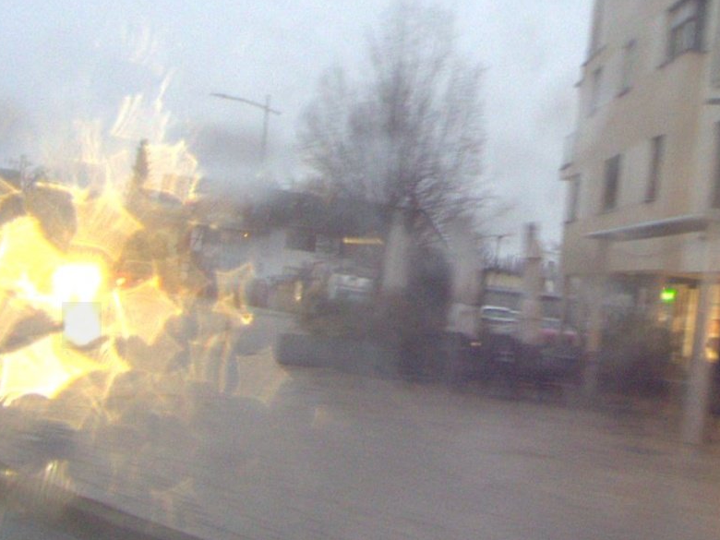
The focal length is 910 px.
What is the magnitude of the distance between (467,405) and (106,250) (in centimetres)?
6991

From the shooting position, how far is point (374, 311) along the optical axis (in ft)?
54.5

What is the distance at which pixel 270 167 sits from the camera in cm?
3715

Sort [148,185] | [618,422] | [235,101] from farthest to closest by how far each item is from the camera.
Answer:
1. [148,185]
2. [235,101]
3. [618,422]

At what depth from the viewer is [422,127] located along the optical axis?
22.4 m

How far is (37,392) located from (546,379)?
7712 millimetres

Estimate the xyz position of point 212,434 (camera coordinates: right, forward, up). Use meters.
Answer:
(-1.27, 8.26, -1.40)

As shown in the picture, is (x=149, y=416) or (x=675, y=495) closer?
(x=675, y=495)

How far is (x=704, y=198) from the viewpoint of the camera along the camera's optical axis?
63.2 feet

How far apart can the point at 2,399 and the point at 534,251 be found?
987 centimetres

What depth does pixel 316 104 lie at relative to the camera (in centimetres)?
2230

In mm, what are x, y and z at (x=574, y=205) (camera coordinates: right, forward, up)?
(7639, 31713, 2230)

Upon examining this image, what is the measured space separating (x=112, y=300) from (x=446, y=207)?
104ft

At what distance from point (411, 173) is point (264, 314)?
16297mm

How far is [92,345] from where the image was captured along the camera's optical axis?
18836 millimetres

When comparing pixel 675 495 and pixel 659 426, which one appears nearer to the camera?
pixel 675 495

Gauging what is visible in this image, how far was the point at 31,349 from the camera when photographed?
17653 mm

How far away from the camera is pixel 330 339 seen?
1786cm

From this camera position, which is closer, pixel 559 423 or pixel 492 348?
pixel 559 423

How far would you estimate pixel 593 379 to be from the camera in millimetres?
16432

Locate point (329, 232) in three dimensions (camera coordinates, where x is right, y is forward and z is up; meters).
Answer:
(-0.68, 22.46, 0.88)

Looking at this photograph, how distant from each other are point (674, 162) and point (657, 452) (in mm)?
11702

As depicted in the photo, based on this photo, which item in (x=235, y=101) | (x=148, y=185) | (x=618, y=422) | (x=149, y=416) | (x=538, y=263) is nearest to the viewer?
(x=149, y=416)
